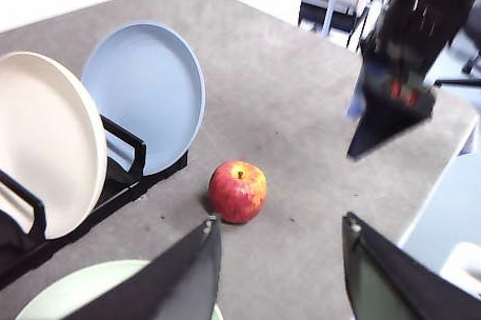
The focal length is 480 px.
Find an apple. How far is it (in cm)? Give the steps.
Location: (238, 190)
Endpoints: (237, 160), (237, 222)
Apparent span = 222 - 160 = 62 px
Actual span ≈ 7.6 cm
Distance from the camera = focal length · actual span / apparent span = 480 · 7.6 / 62 = 58.8 cm
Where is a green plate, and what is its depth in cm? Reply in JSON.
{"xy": [86, 284], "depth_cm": 48.8}
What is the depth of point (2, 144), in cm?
55.0
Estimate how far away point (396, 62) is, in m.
0.380
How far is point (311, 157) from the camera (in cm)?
72.7
